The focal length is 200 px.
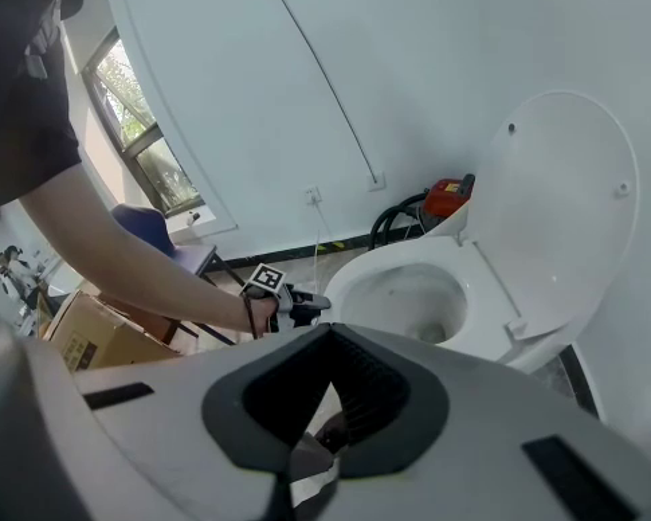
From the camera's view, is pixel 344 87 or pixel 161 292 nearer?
pixel 161 292

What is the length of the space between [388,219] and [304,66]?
818 millimetres

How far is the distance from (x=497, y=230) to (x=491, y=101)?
0.715 metres

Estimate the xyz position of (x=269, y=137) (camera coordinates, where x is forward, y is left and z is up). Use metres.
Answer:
(0.825, 0.270, 0.564)

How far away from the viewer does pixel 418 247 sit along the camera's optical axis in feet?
1.819

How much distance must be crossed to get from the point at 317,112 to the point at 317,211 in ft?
1.653

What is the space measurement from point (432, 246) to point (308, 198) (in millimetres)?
696

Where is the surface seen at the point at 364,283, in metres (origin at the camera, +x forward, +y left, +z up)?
(0.594, -0.114, -0.070)

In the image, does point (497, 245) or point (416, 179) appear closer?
point (497, 245)

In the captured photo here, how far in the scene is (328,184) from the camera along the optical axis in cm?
96.0

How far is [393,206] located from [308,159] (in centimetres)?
50.0

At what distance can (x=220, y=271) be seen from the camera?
151.6cm

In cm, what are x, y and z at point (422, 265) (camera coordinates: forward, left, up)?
(54.9, -27.4, -1.8)

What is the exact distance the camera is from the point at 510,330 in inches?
12.65

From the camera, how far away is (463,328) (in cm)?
38.3

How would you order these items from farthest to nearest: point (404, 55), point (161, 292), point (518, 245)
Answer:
point (404, 55), point (518, 245), point (161, 292)

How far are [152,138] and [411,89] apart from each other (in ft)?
5.835

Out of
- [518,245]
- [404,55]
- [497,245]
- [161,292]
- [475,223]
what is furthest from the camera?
[404,55]

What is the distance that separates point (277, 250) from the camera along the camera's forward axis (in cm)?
130.7

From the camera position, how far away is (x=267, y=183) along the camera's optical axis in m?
0.995

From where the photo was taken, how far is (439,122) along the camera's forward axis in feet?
2.239

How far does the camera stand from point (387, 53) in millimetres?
519

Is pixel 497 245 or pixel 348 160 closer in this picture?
pixel 497 245
